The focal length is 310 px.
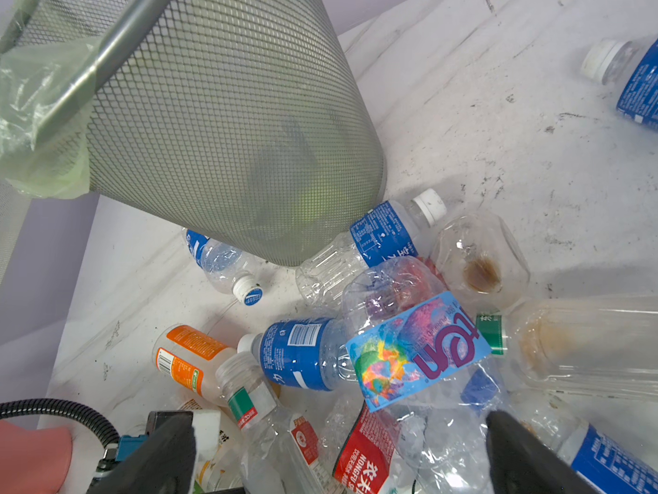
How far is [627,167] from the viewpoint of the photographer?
27.0cm

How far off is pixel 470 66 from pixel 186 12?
34.7 cm

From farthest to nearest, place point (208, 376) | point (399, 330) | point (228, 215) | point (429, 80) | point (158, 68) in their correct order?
point (429, 80) → point (208, 376) → point (228, 215) → point (399, 330) → point (158, 68)

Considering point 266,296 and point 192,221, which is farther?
point 266,296

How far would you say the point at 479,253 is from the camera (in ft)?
0.85

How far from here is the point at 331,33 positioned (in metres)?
0.25

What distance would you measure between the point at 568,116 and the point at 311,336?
32.2cm

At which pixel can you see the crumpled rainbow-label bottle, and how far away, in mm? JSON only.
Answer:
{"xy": [416, 351], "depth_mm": 211}

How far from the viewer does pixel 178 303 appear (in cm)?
49.4

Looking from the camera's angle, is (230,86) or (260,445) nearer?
(230,86)

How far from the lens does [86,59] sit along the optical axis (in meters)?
0.14

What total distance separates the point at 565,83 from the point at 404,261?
0.26 metres

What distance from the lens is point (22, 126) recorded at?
146 millimetres

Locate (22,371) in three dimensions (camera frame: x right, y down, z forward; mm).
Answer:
(-572, 217, 600)

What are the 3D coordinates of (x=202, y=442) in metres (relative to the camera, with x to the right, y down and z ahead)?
(-0.090, 0.132, 0.228)

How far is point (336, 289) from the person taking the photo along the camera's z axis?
0.31 meters

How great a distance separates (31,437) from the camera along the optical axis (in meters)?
0.48

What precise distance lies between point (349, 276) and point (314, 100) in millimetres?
152
